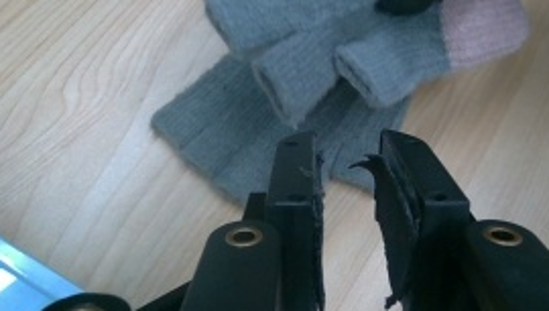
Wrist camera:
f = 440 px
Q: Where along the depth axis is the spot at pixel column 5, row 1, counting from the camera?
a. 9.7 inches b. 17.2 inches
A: a.
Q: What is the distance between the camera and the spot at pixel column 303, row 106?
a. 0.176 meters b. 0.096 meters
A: a.
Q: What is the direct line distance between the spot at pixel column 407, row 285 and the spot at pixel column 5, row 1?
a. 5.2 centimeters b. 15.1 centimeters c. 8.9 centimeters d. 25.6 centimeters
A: d.
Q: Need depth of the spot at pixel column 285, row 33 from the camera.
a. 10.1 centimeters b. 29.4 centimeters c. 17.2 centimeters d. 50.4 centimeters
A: c.
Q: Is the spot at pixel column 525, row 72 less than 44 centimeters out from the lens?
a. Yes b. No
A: a.
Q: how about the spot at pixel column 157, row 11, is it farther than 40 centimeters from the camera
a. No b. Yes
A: a.
